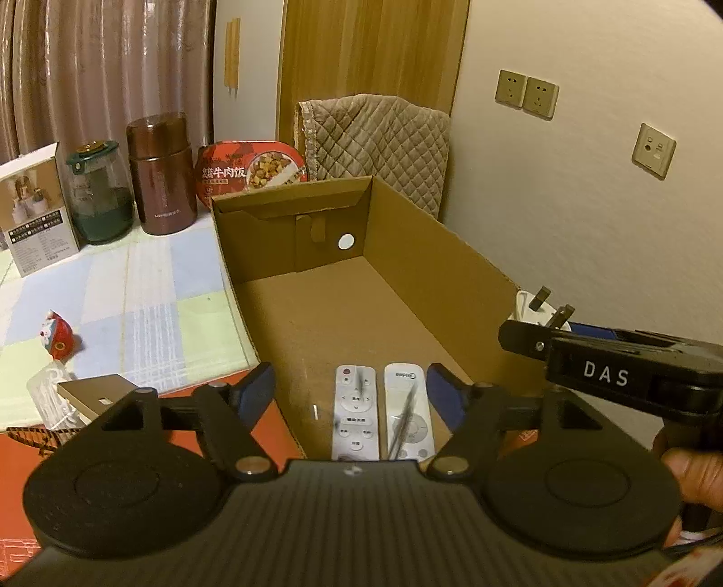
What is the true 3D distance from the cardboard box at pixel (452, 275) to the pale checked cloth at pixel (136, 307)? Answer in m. Just about 0.390 meters.
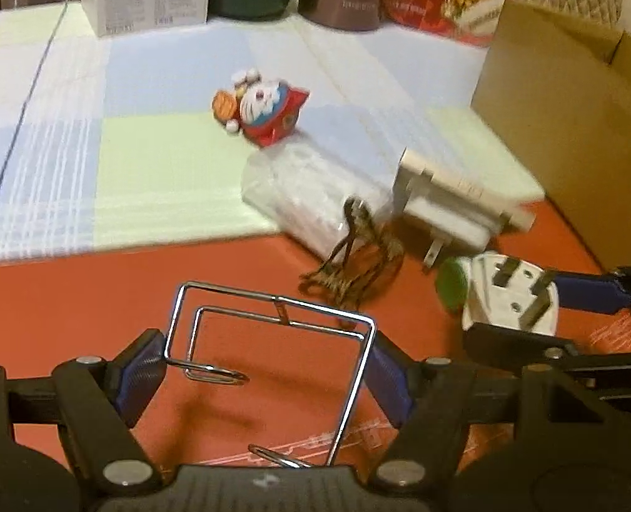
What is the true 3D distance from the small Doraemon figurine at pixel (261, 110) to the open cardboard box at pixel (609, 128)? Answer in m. Just about 0.267 meters.
